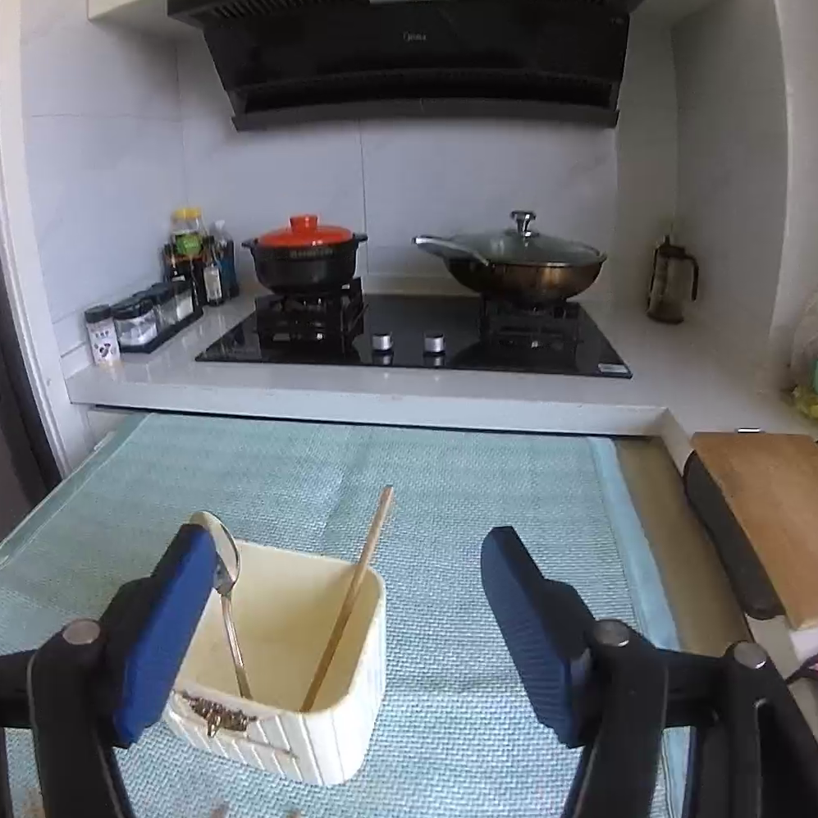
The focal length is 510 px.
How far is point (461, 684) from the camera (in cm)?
36.5
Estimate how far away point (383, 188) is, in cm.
115.3
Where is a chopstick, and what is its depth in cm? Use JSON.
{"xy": [219, 815], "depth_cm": 26.3}
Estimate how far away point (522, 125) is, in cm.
100.5
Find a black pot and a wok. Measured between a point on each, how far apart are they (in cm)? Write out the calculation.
Black pot: pixel (314, 267), depth ~ 94.3 cm
Wok: pixel (524, 267), depth ~ 78.2 cm
Offset across the image ~ 35.8 cm
Depth offset = 94.3 - 78.2 = 16.1 cm
Total distance = sqrt(offset across the image**2 + depth offset**2) = sqrt(35.8**2 + 16.1**2) = 39.3 cm
